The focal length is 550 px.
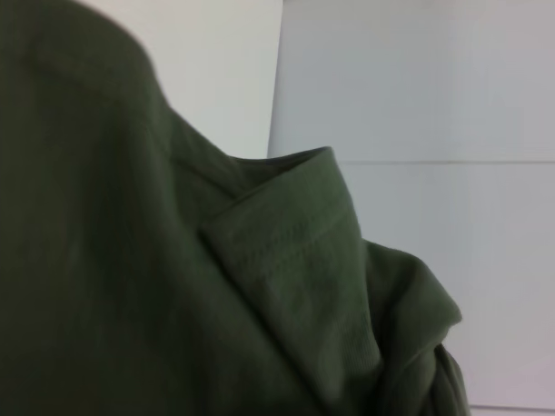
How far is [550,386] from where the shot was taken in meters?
0.738

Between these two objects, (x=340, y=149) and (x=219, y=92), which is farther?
(x=340, y=149)

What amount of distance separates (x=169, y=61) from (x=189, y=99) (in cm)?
5.3

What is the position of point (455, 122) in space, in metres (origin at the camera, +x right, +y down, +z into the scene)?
(0.290, -0.140, 0.914)

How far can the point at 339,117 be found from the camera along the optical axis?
3.103 ft

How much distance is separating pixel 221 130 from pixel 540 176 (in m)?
0.536

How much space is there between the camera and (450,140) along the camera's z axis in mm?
902

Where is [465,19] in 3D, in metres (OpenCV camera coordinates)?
(0.330, -0.331, 0.990)

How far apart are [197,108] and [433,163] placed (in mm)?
516

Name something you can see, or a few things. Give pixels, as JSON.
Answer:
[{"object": "shirt", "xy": [164, 290]}, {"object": "stitched hem", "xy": [282, 240]}]

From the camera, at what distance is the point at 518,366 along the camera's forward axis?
2.470 ft

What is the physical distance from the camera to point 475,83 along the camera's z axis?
93.9cm

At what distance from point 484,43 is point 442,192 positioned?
0.293m

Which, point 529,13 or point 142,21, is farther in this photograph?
point 529,13

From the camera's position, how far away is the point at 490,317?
783 millimetres

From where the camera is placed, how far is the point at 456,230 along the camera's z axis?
84.1 cm

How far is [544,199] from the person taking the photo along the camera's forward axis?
842 millimetres

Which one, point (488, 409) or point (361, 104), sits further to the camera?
point (361, 104)
